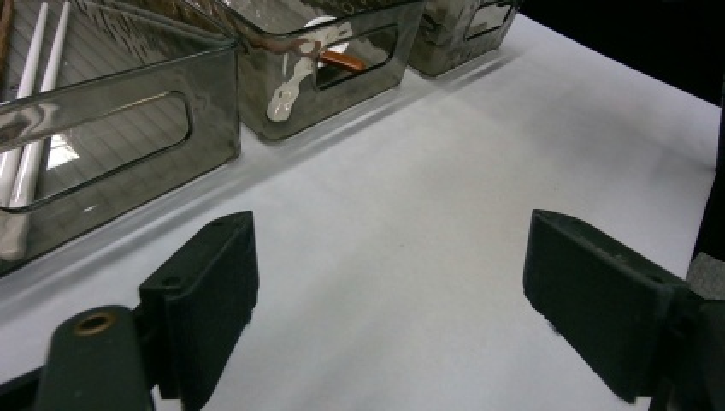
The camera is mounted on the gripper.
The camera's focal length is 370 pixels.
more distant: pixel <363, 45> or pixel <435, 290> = pixel <363, 45>
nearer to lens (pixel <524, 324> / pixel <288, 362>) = pixel <288, 362>
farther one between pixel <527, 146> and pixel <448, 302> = pixel <527, 146>
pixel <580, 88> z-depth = 16.1 inches
